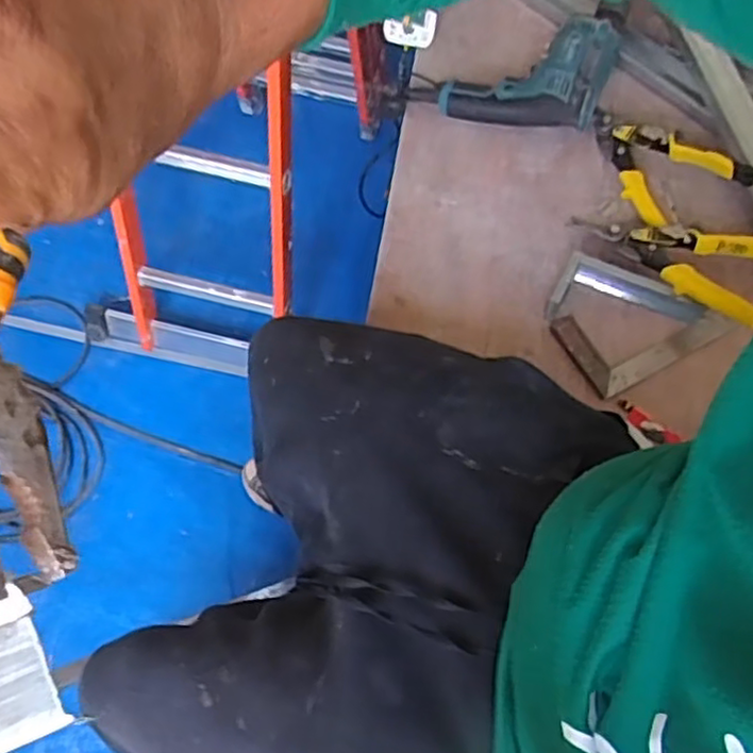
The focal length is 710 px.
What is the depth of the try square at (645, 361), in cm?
79.2
